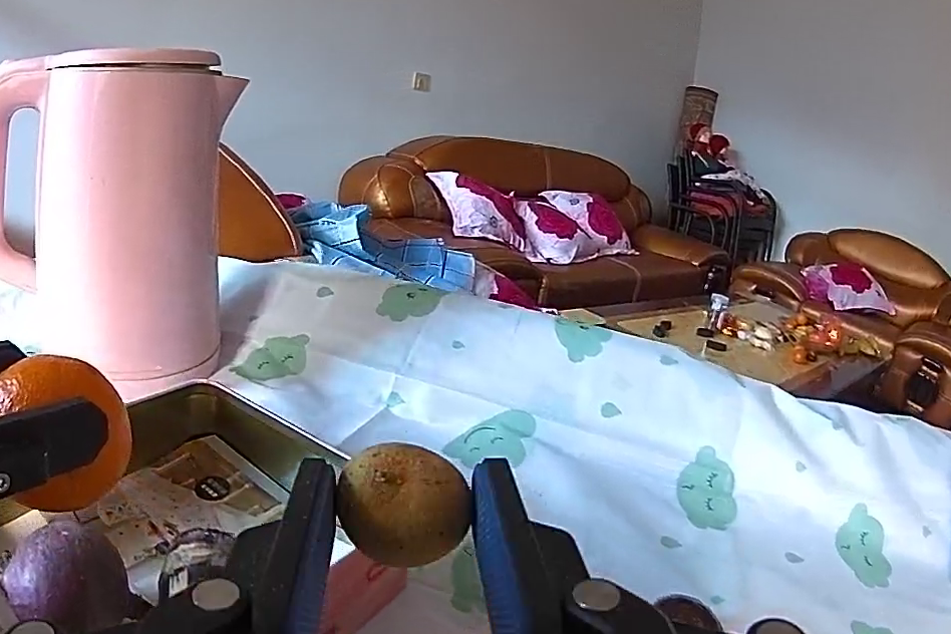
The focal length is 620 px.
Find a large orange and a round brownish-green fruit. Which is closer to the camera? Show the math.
Large orange: pixel (42, 380), depth: about 14.9 cm
Round brownish-green fruit: pixel (399, 498), depth: about 11.2 cm
Compare the depths: 11.2 < 14.9
Closer to the camera: round brownish-green fruit
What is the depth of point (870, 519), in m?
0.303
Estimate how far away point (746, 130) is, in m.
3.824
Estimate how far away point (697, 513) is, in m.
0.333
